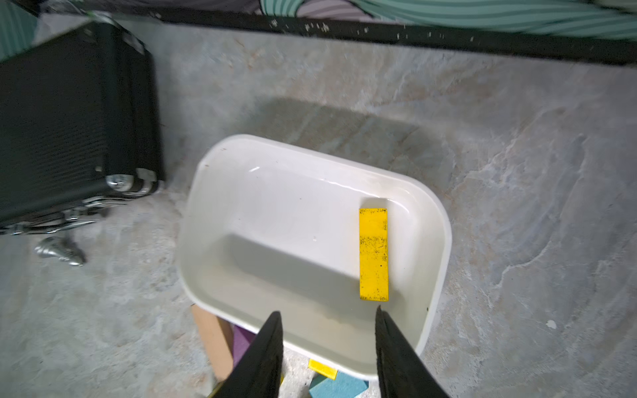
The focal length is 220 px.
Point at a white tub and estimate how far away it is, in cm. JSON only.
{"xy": [293, 224], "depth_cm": 27.2}
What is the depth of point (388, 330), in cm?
8.0
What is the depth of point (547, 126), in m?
0.24
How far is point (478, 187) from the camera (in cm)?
24.7
